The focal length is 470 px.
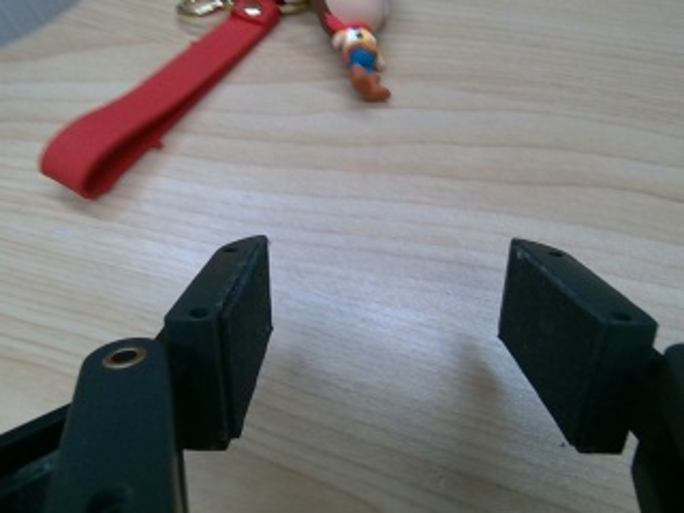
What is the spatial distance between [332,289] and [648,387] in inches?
3.03

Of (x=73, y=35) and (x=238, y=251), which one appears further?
(x=73, y=35)

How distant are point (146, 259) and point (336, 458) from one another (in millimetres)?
75

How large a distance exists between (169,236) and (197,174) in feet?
0.076

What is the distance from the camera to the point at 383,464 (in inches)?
4.15

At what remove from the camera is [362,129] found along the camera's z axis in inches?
6.08

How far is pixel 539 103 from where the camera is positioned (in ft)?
0.522

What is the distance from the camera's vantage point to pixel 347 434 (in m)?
0.109

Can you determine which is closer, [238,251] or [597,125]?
[238,251]

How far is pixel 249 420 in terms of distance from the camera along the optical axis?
11.1 cm

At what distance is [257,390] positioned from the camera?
114 mm

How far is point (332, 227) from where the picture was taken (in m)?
0.136

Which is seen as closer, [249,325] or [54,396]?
[249,325]

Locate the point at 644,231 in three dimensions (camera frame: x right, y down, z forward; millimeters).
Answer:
(88, -7, 133)

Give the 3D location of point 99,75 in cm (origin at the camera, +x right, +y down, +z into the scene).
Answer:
(-8.9, -6.6, 17.0)

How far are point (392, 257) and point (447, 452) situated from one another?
0.171 ft

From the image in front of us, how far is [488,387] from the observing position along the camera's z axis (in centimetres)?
11.3
